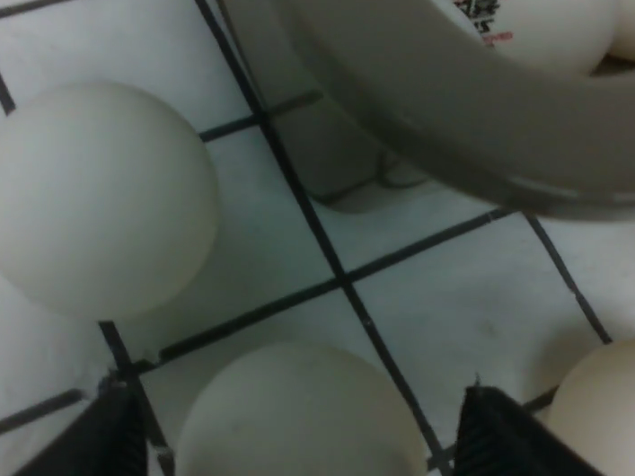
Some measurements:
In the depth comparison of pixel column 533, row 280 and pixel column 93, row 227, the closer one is pixel column 93, row 227.
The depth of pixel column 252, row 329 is 0.159 metres.
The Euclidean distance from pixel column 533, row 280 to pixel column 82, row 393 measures 0.100 metres.
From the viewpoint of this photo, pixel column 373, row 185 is 0.158 metres away.
